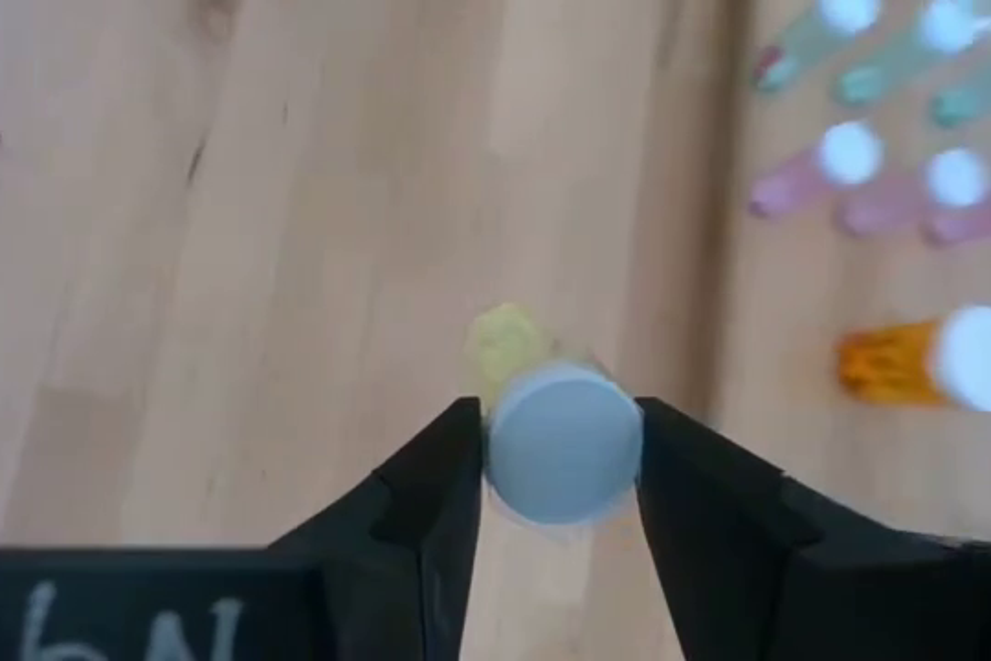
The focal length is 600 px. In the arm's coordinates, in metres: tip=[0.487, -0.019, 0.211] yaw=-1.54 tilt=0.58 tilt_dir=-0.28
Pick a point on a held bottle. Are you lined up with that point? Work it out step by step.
Held bottle: at (556, 441)
Where the gripper would land: (559, 427)
Gap right in the image ≈ -0.005 m
Gap up in the image ≈ -0.002 m
Image right, in the arm's axes = (cos(yaw), sin(yaw)) = (cos(-1.54), sin(-1.54)) = (0.031, -1.000)
Image up, in the arm's axes = (-sin(yaw), cos(yaw)) = (1.000, 0.031)
Move = gap right × image right + gap up × image up = -0.005 × (0.031, -1.000) + (-0.002) × (1.000, 0.031) = (-0.002, 0.005) m
Goal = tip + move = (0.487, -0.019) + (-0.002, 0.005) = (0.485, -0.014) m
Length of the move = √((-0.002)² + 0.005²) = 0.005 m
Lined up (within 0.02 m)? 0.005 < 0.02, so yes
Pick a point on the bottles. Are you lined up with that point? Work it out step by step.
Bottles: at (944, 358)
Where the gripper would land: (559, 427)
Gap right in the image ≈ 0.199 m
Gap up in the image ≈ 0.032 m
Image right, in the arm's axes = (cos(yaw), sin(yaw)) = (cos(-1.54), sin(-1.54)) = (0.031, -1.000)
Image up, in the arm's axes = (-sin(yaw), cos(yaw)) = (1.000, 0.031)
Move = gap right × image right + gap up × image up = 0.199 × (0.031, -1.000) + 0.032 × (1.000, 0.031) = (0.038, -0.198) m
Goal = tip + move = (0.487, -0.019) + (0.038, -0.198) = (0.525, -0.217) m
Length of the move = √(0.038² + (-0.198)²) = 0.202 m
Lined up (within 0.02 m)? 0.202 ≥ 0.02, so no
